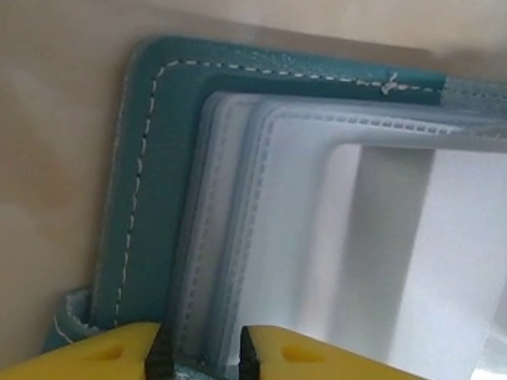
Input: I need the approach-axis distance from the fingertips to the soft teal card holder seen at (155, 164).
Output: It's 0.006 m.
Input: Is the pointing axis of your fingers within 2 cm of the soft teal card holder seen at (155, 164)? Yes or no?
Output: No.
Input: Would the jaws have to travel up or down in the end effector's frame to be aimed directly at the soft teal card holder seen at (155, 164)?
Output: Move the gripper up.
